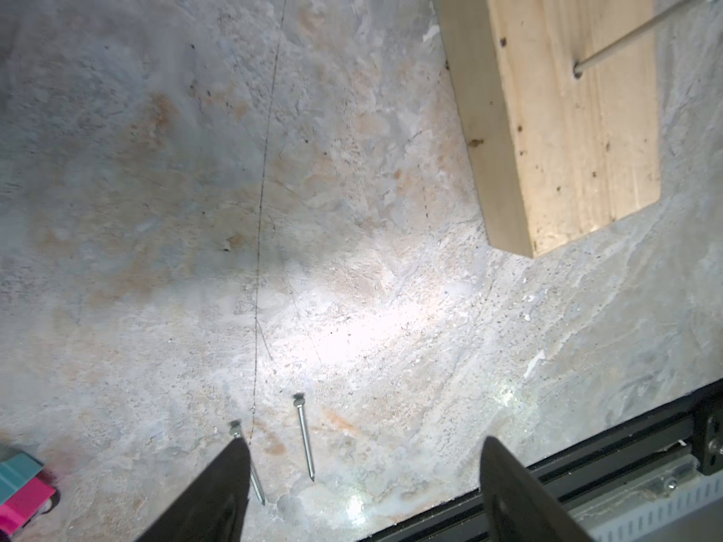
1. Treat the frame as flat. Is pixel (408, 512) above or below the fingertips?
below
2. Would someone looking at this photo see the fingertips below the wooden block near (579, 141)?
yes
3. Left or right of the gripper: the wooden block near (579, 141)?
right
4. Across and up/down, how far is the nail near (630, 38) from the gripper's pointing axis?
97 millimetres to the right, 111 millimetres up
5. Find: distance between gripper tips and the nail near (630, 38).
around 164 millimetres
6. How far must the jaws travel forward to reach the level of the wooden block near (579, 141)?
around 90 millimetres
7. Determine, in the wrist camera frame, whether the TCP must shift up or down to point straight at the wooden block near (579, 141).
up
